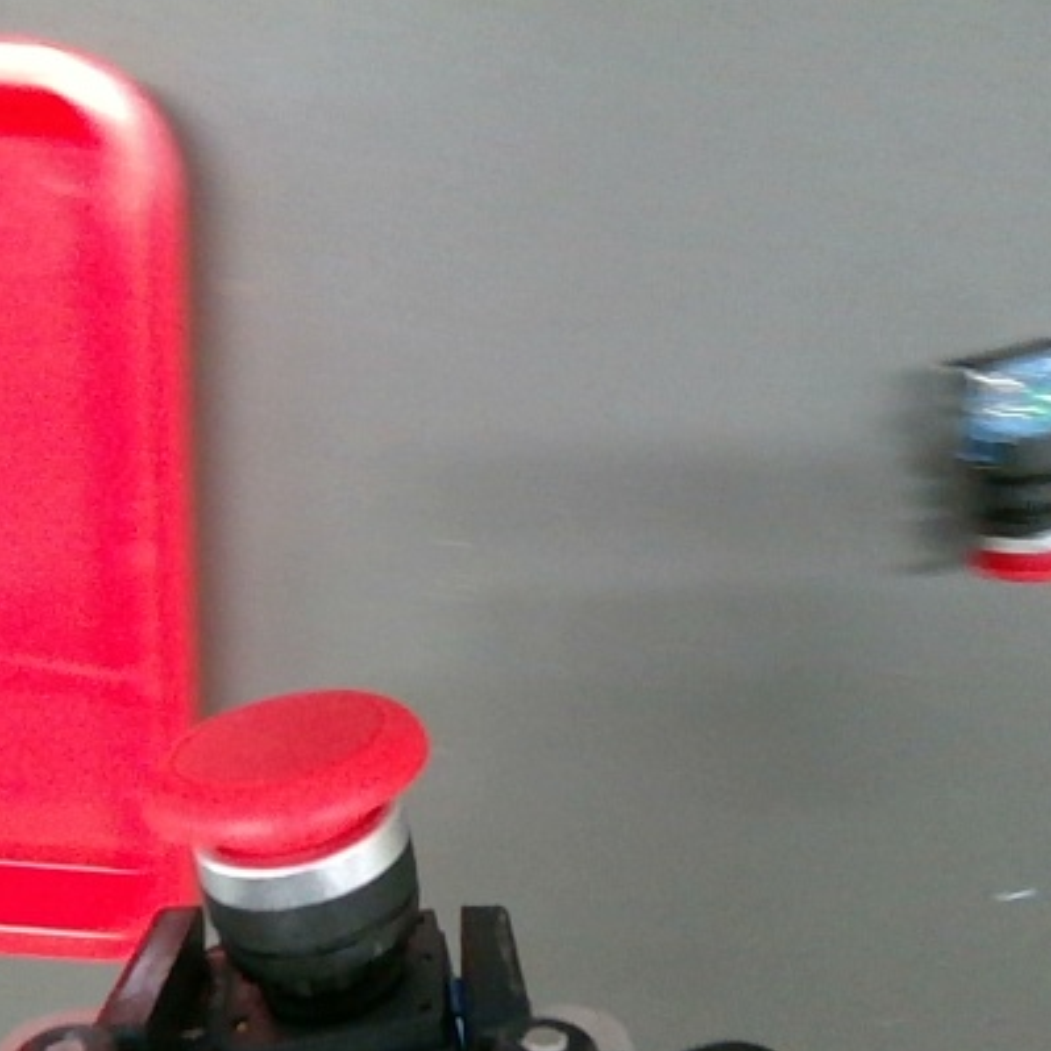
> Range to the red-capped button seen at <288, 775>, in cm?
about 13.3 centimetres
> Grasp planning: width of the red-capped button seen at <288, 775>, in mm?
about 36 millimetres
